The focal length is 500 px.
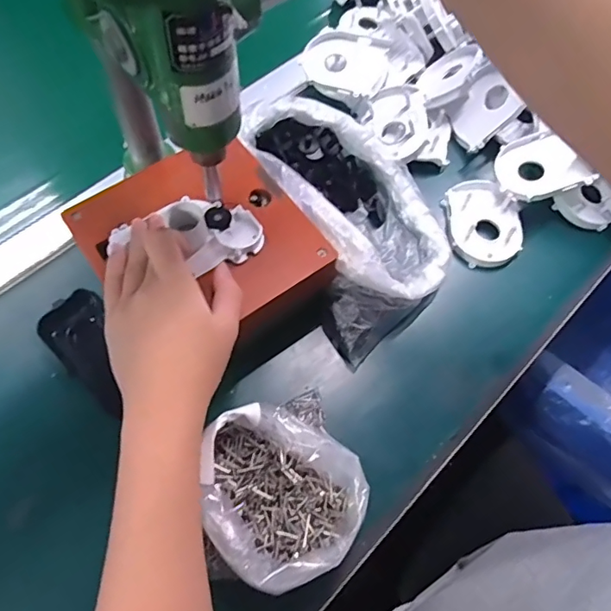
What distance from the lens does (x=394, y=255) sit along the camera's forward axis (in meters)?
0.452

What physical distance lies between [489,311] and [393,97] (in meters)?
0.249

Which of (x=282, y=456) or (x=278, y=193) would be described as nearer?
(x=282, y=456)

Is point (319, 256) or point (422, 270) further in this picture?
point (422, 270)

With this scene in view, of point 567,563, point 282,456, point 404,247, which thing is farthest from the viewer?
point 404,247

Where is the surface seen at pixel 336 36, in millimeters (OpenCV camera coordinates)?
(31, -271, 503)

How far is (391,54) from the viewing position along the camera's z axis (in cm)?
53.2

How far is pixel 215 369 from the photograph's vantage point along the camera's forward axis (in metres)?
0.312

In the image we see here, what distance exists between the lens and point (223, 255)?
0.358 meters

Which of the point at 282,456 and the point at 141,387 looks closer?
the point at 141,387

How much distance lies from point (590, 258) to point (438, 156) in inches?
6.89

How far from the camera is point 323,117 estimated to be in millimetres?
453

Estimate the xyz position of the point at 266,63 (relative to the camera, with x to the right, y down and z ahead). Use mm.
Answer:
(-51, -315, 650)

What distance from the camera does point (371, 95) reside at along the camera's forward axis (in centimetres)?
48.9

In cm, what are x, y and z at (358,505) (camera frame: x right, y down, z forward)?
(3.4, 13.0, 32.4)

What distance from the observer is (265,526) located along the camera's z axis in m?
0.319

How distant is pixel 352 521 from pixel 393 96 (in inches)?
15.11

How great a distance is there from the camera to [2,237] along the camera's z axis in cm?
44.9

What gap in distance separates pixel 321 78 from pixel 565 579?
0.467 meters

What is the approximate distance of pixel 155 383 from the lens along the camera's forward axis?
0.292m

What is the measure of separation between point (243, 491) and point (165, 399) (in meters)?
0.085

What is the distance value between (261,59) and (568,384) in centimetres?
54.6

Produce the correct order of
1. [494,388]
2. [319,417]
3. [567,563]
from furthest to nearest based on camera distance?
[494,388] → [319,417] → [567,563]
